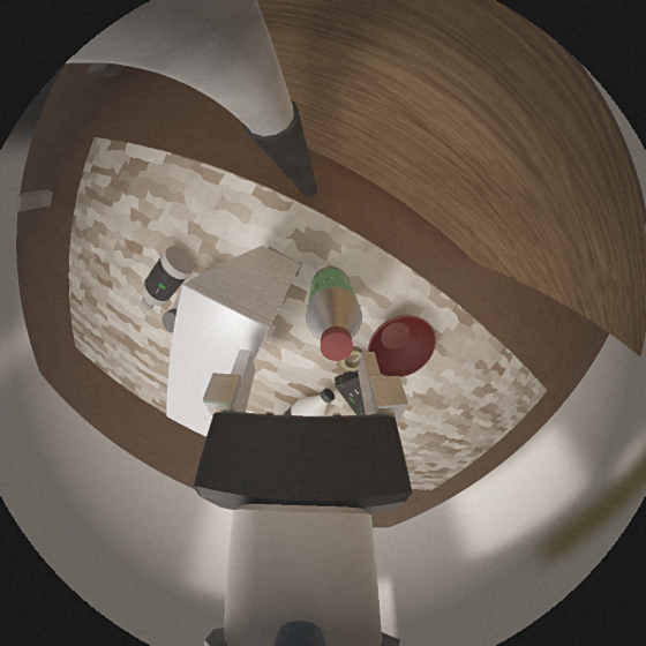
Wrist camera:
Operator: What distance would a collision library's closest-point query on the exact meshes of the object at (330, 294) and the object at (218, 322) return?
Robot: About 2.9 cm.
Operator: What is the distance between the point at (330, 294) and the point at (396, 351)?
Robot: About 24.9 cm.
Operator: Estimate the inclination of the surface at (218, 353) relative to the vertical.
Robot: About 90 deg.
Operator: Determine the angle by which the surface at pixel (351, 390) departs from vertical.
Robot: About 90 deg.
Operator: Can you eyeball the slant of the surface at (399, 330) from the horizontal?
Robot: About 1 deg.
